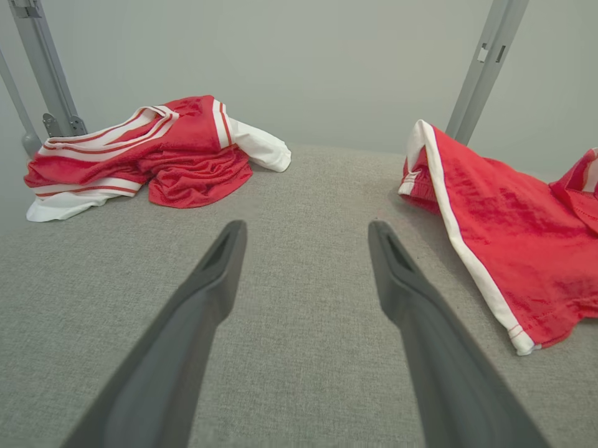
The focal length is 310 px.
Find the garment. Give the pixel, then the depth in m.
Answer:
(522,242), 0.256 m

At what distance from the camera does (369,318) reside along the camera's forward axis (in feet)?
0.75

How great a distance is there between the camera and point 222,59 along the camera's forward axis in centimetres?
63.8

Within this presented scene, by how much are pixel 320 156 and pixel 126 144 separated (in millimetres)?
239

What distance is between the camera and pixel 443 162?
0.27 metres

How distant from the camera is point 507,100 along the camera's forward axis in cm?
65.4

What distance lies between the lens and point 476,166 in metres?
0.28

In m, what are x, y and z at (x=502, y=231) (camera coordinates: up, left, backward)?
(-0.007, -0.179, -0.264)

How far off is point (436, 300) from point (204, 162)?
29.3 centimetres

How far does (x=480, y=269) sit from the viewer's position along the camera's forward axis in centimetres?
23.9

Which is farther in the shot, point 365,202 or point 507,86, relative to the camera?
point 507,86

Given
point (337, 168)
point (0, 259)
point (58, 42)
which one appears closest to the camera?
point (0, 259)

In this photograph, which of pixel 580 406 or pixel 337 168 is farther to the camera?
pixel 337 168

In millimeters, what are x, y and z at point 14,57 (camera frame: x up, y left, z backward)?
(344, 588, -575)

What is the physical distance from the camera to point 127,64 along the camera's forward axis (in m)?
0.66

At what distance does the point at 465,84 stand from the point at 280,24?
411mm

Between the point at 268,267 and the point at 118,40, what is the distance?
677 mm

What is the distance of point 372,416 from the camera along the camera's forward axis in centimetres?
18.5
